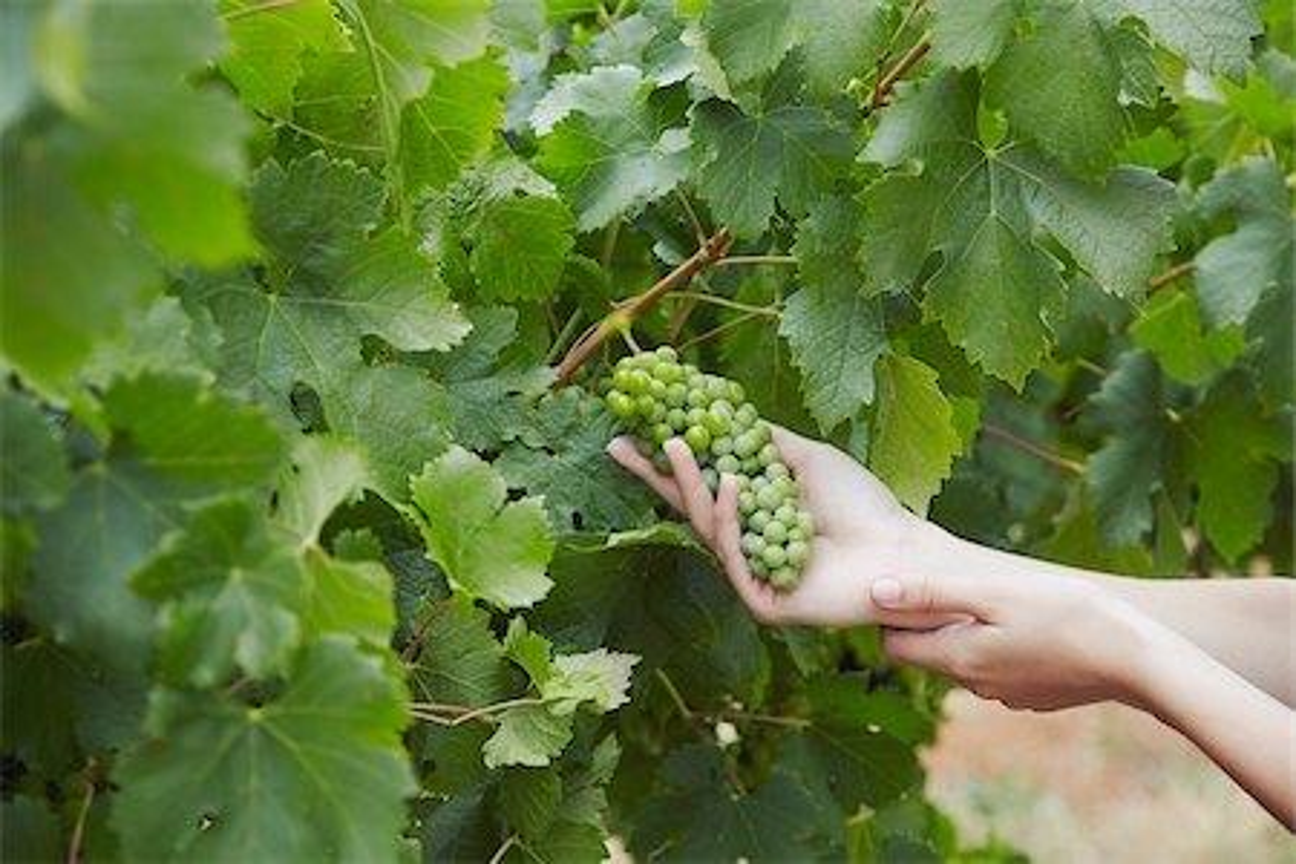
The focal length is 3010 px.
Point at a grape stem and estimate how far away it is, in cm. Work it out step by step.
Pixel: (640, 306)
Endpoints: (554, 381), (730, 234)
Span in the image = sqrt((730 - 554)**2 + (381 - 234)**2) = 229 px
Actual span ~ 11.3 cm
Depth = focal length * actual span / span in the image = 3010 * 11.3 / 229 = 148.5 cm
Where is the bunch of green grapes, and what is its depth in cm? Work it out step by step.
Pixel: (718, 453)
Endpoints: (637, 355), (807, 560)
Span in the image = sqrt((807 - 637)**2 + (560 - 355)**2) = 266 px
Actual span ~ 12.5 cm
Depth = focal length * actual span / span in the image = 3010 * 12.5 / 266 = 141.4 cm
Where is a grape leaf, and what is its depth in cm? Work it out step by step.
Pixel: (997, 226)
Endpoints: (865, 156), (1141, 289)
Span in the image = sqrt((1141 - 865)**2 + (289 - 156)**2) = 306 px
Actual span ~ 14.3 cm
Depth = focal length * actual span / span in the image = 3010 * 14.3 / 306 = 140.7 cm
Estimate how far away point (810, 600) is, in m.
1.405
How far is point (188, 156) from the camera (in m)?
0.986
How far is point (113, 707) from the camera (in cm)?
115.5
